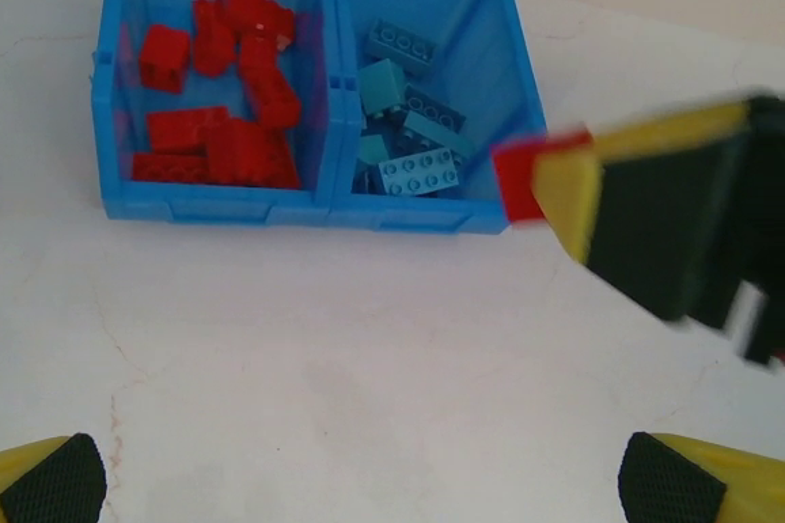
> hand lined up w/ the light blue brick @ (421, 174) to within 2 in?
no
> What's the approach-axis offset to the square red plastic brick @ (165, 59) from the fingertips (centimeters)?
Approximately 37.5 cm.
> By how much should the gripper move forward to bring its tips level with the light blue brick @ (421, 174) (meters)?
Approximately 0.338 m.
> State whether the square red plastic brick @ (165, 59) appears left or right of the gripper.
From what I can see, left.
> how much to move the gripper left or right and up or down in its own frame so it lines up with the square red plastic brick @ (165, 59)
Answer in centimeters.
Move 15.1 cm to the left and 3.6 cm up.
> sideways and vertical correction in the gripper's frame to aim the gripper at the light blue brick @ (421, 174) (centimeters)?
In the gripper frame, pointing the fingers straight at the light blue brick @ (421, 174) calls for a shift of 5.1 cm to the right and 4.7 cm down.
